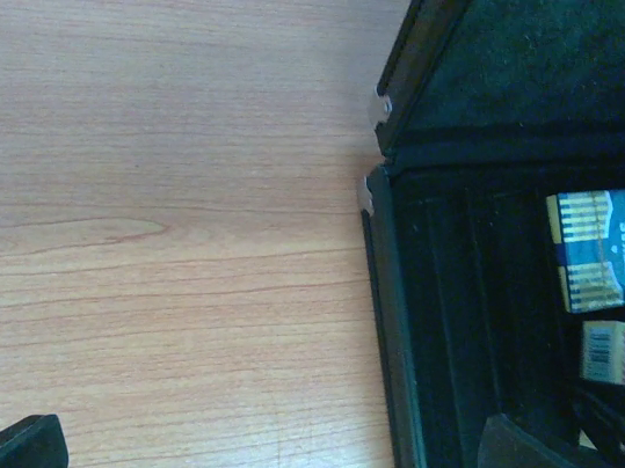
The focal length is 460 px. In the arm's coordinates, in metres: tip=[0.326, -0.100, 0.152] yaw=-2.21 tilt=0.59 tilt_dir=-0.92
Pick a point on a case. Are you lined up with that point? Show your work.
Case: pixel (463, 145)
Where the gripper would land: (222, 381)
Offset right in the image ≈ 0.118 m
Offset up in the image ≈ 0.119 m
Image right, in the arm's axes = (cos(yaw), sin(yaw)) = (cos(-2.21), sin(-2.21)) = (-0.597, -0.803)
Image up, in the arm's axes = (-sin(yaw), cos(yaw)) = (0.803, -0.597)
Move = offset right × image right + offset up × image up = 0.118 × (-0.597, -0.803) + 0.119 × (0.803, -0.597) = (0.025, -0.166) m
New position = tip + move = (0.326, -0.100) + (0.025, -0.166) = (0.351, -0.266) m
Length of the move = √(0.025² + (-0.166)²) = 0.168 m
Lined up (within 0.02 m)? 0.168 ≥ 0.02, so no
